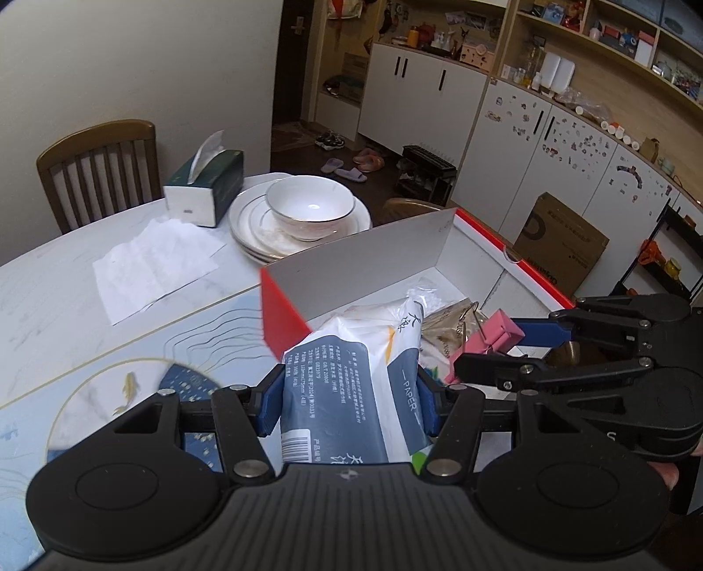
Prompt: what depth is the flat paper sheet seen at (153, 267) at
[cm] Just the number.
Response: 40.2

Prompt: What is the direct line distance between the wooden chair seen at (99, 169) and the flat paper sheet seen at (153, 267), in cm? Just the number.
Response: 83.6

Prompt: How far is the white bowl seen at (310, 210) from me, looking through this camera, in cm? Just the number.
Response: 44.7

Prompt: The clip seen at (494, 336) — depth, in cm? Just the number.
Response: 17.7

Prompt: How much distance lies between the white bowl seen at (310, 210) and the green tissue box seen at (204, 186), point to point, in cm? Just the number.
Response: 16.4

Prompt: How far away does point (556, 52) sit from the point where this was shot, in cm? Just the number.
Response: 127.0

Prompt: Of the two, the green tissue box seen at (204, 186) and the wooden chair seen at (99, 169), which one is farther back?
Response: wooden chair

Prompt: Could you estimate how far point (528, 207) is from the camera, in cm? Just the number.
Response: 164.5

